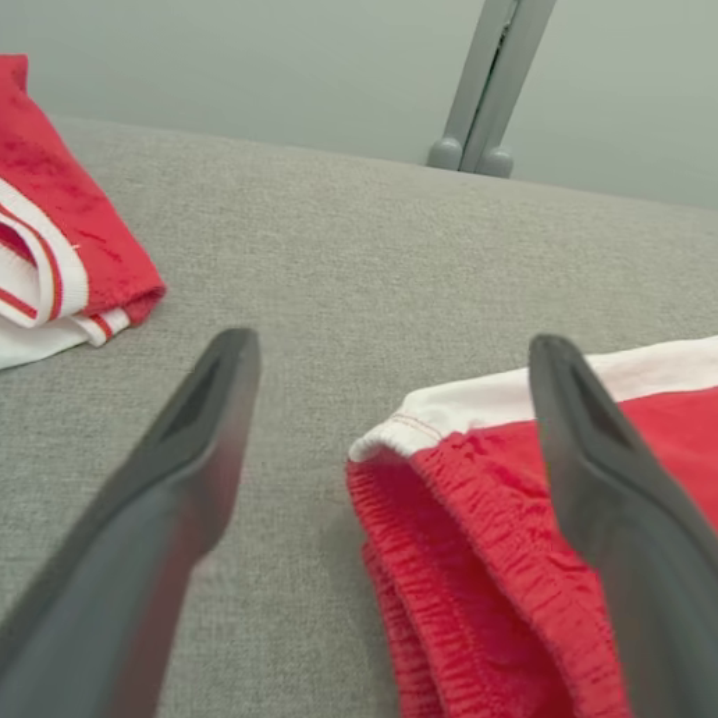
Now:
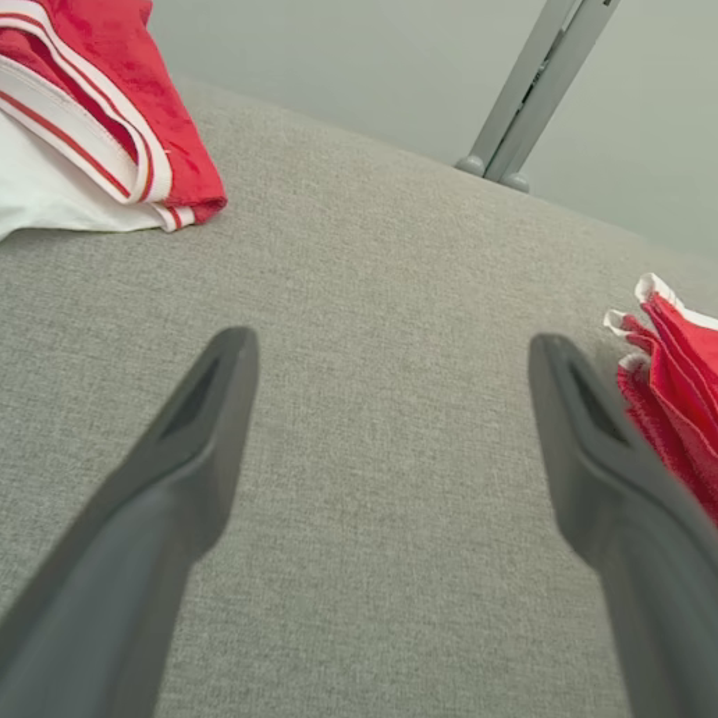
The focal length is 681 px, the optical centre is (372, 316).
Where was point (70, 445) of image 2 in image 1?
out of view
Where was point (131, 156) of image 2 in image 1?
[29, 264]
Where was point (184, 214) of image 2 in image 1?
[114, 319]
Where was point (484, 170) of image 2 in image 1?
[462, 152]
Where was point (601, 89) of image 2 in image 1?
[574, 40]
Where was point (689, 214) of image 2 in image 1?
[688, 157]
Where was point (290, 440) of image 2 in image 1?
[292, 615]
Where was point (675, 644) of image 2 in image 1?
on the gripper
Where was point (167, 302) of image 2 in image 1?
[107, 449]
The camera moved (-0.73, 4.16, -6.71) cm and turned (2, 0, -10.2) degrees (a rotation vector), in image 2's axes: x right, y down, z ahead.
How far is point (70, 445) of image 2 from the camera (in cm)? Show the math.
In image 1: out of view, so can't triangulate
Depth ≈ 23.0 cm
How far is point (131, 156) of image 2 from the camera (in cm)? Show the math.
In image 1: (29, 264)
Lens distortion: small
With the camera's turn undone = (29, 264) rotated by (-2, 0, 10.2) degrees = (43, 228)
Parallax in x = 43 − 131 = -88 px
Pixels from centre = 43 − 372 = -329 px
Depth = (focal length × move right − pixels from centre × move ahead) / parallax = (681 × (-0.73) − (-329) × (-6.71)) / (-88) = (-497.13 − 2207.59) / (-88) = -2704.72 / (-88) = 30.7 cm
